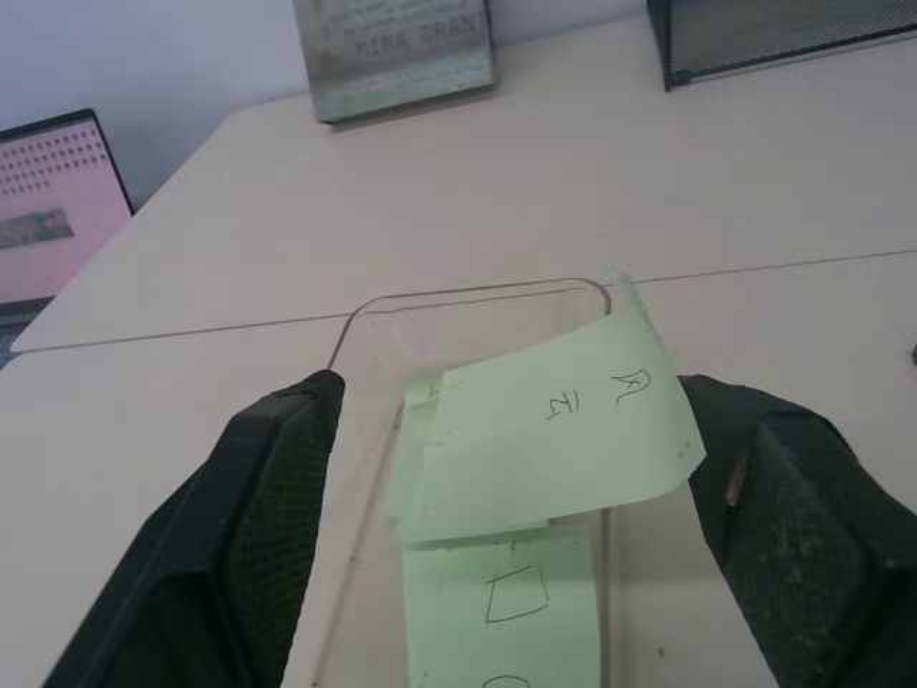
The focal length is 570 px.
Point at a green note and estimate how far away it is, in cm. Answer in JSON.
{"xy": [502, 612], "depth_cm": 16.5}
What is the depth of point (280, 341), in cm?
32.4
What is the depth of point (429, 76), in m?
0.54
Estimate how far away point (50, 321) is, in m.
0.44
